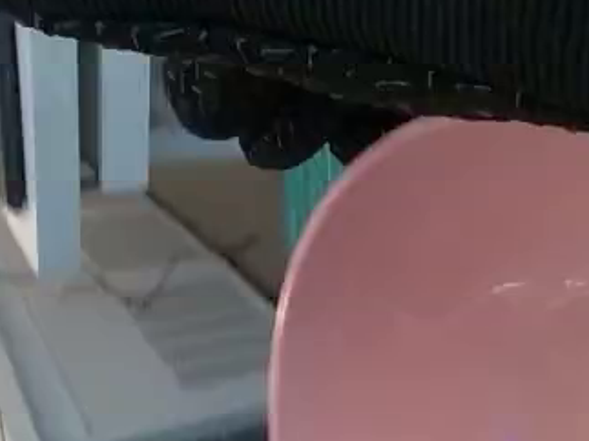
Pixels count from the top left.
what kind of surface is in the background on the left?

a flat, pale greyish surface

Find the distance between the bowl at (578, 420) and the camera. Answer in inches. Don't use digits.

Six inches

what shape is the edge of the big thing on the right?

its edge is smooth and curved, like part of a circle.

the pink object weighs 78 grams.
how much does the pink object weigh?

78 grams

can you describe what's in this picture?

a shiny pink bowl-like object fills the right side, with dark ribbed gripper parts across the top and a blurry pale surface with white upright posts on the left.

